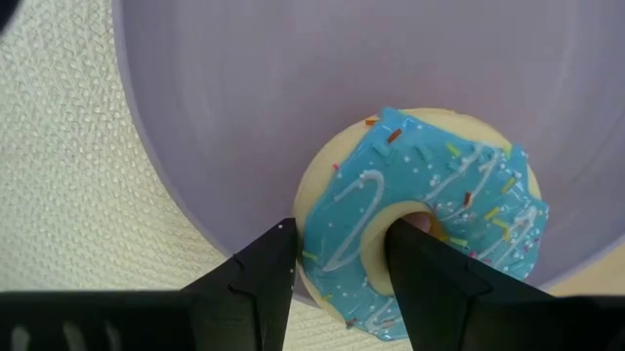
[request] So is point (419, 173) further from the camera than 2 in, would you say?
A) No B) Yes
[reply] B)
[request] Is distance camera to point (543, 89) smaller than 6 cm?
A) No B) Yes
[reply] A)
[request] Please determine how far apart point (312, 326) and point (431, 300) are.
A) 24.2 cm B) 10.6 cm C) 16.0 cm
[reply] B)
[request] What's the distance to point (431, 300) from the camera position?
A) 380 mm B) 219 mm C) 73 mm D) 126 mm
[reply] C)
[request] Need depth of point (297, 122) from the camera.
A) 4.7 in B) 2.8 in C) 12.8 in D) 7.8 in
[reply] A)
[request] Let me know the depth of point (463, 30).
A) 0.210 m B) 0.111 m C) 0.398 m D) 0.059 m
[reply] B)
